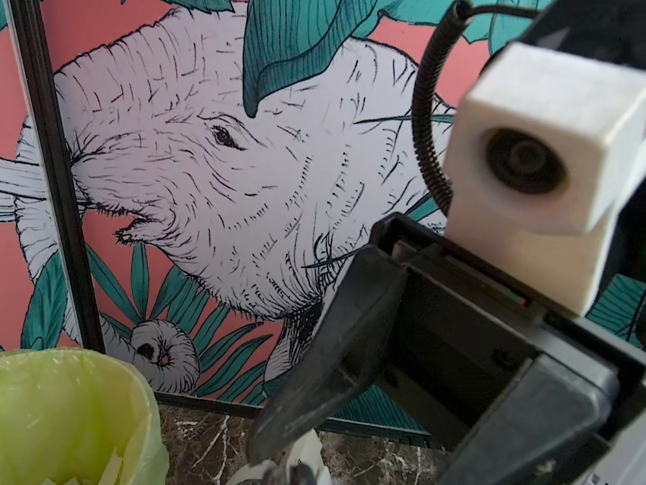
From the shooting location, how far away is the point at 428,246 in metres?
0.166

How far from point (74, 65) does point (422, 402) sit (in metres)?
0.731

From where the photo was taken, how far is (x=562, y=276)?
5.34 inches

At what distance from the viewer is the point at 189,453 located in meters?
0.644

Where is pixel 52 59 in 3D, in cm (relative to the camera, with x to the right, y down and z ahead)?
(-45.4, -28.7, 63.1)

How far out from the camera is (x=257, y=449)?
11.8 cm

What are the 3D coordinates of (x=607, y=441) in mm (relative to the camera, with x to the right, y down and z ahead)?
(88, 58, 132)

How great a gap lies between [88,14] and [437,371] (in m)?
0.714

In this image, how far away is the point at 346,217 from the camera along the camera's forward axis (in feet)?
2.141

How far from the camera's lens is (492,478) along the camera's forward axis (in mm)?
107

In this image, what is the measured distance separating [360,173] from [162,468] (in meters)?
0.457

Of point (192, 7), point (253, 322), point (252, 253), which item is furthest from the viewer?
point (253, 322)

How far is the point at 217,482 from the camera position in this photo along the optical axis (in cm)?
60.0

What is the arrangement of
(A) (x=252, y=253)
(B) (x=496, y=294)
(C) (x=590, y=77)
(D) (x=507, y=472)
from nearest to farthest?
1. (C) (x=590, y=77)
2. (D) (x=507, y=472)
3. (B) (x=496, y=294)
4. (A) (x=252, y=253)

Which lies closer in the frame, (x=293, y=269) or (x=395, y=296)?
(x=395, y=296)

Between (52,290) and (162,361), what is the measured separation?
253mm

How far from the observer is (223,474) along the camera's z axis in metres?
0.615

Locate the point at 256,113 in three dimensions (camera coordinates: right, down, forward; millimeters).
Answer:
(-107, -186, 615)

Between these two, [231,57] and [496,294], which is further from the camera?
[231,57]

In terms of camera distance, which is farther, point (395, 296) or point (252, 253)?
point (252, 253)

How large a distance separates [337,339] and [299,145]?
518 millimetres

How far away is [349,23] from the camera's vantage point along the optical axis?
558mm

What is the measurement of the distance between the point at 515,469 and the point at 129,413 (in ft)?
1.240
